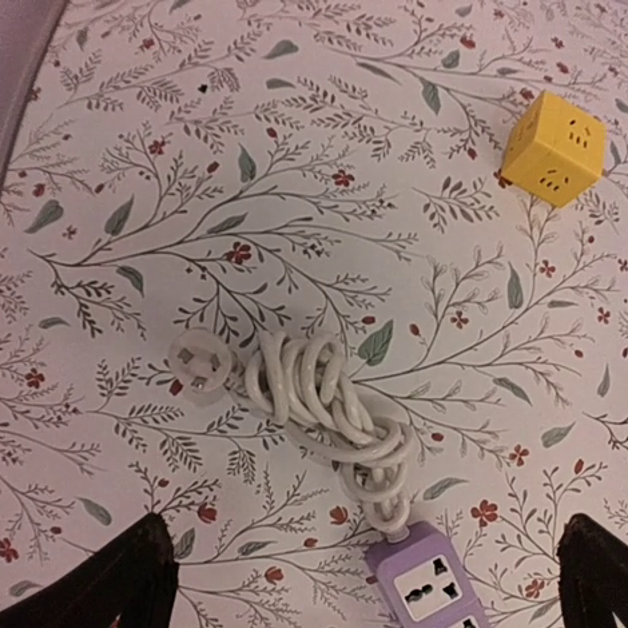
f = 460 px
In a left-right mirrored copy of the photo, which side of the purple power strip seen at (424, 581) is the yellow cube socket seen at (557, 143) on, right or left? left
If a tape measure were stretched from the yellow cube socket seen at (557, 143) to the purple power strip seen at (424, 581), which way would it unroll in the image, right or left? left
Which is safer from a crop that removes the bottom part of the photo, the yellow cube socket seen at (557, 143) or the purple power strip seen at (424, 581)? the yellow cube socket
